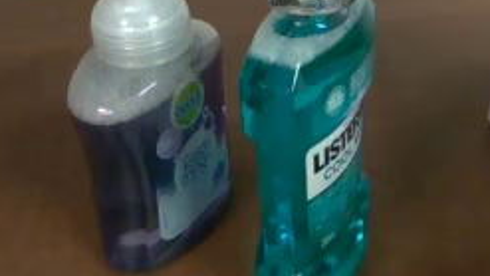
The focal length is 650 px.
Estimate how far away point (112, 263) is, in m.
0.31
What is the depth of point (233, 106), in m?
0.42
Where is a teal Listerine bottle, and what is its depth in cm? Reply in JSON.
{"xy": [308, 66], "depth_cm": 21.1}
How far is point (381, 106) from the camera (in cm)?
40.1
